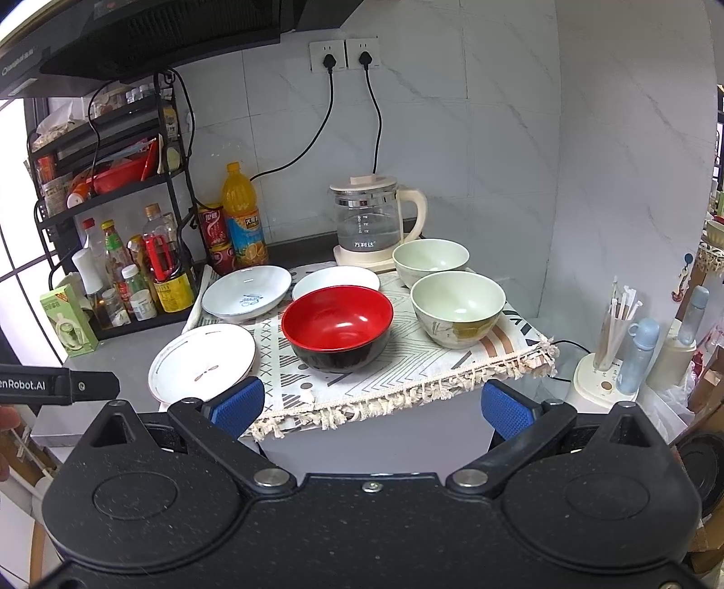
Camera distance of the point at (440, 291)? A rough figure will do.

Approx. 0.57 m.

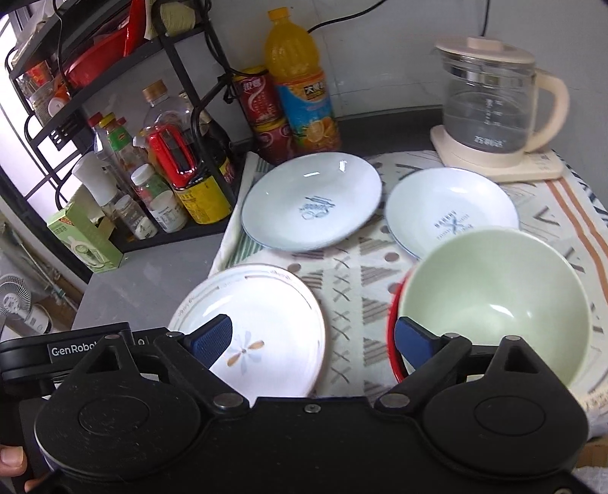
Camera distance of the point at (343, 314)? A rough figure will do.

Approx. 0.29 m.

